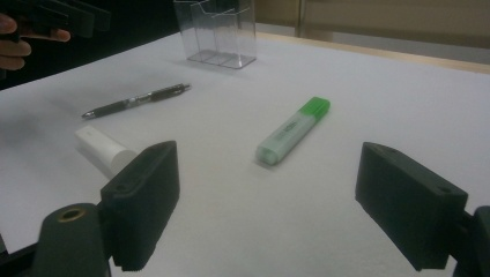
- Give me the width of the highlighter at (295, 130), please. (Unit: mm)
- 24 millimetres.
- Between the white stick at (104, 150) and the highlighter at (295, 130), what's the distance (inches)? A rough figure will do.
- 7 inches.
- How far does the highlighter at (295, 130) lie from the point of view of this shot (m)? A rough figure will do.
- 0.25 metres.
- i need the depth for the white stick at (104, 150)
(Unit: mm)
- 236 millimetres.
